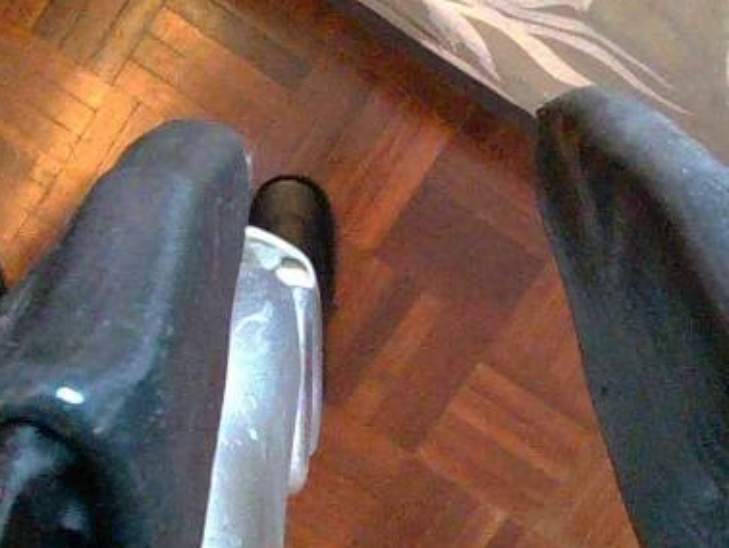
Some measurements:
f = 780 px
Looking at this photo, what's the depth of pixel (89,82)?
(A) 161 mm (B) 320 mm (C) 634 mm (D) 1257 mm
C
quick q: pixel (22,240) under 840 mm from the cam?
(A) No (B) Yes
B
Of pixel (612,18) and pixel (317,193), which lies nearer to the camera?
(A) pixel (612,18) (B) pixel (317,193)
A
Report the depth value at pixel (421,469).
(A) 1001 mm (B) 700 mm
B
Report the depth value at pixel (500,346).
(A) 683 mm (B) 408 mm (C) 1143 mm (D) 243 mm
A
